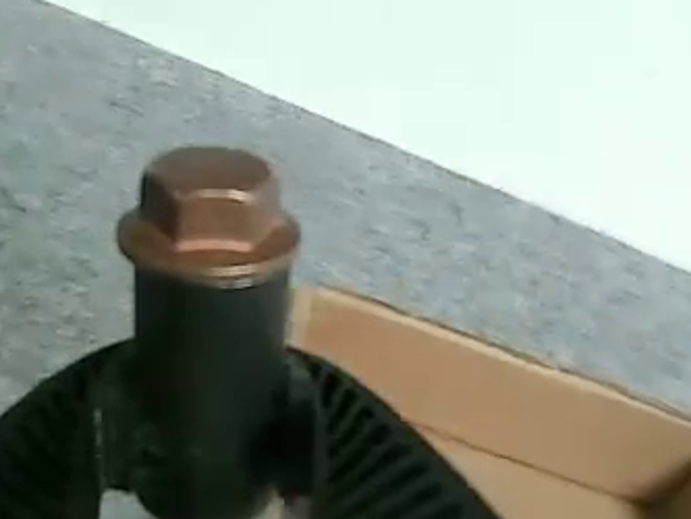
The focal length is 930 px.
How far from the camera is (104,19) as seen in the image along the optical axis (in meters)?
0.449

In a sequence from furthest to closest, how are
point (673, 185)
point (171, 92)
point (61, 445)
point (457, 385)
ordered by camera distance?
point (673, 185) → point (171, 92) → point (457, 385) → point (61, 445)

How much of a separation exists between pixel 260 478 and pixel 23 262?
205 millimetres

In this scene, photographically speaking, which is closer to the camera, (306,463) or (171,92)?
(306,463)

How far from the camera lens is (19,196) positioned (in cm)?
32.5

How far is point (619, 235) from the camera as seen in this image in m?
0.485

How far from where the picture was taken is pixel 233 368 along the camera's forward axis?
0.113 meters

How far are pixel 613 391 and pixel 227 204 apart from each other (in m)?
0.229

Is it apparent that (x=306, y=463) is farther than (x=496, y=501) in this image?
No

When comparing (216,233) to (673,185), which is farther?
(673,185)

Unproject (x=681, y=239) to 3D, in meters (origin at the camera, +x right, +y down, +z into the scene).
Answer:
(0.165, -0.011, 0.482)

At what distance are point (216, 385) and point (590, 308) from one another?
0.335 meters

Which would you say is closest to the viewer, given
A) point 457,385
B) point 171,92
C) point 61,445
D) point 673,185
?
point 61,445

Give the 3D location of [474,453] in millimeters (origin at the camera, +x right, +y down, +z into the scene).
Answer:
(42, 63, 318)

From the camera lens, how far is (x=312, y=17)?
437 millimetres

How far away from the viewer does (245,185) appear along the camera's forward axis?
0.108m

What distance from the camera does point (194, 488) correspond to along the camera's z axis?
11.8 cm

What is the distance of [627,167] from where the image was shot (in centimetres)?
46.3

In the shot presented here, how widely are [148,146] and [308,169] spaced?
0.076 metres

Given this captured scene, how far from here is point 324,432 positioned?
0.112 m

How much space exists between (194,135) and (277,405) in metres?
0.298

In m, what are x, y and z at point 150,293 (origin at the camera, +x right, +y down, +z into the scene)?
(-0.023, 0.004, 0.110)

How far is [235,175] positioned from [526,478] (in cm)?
23.6
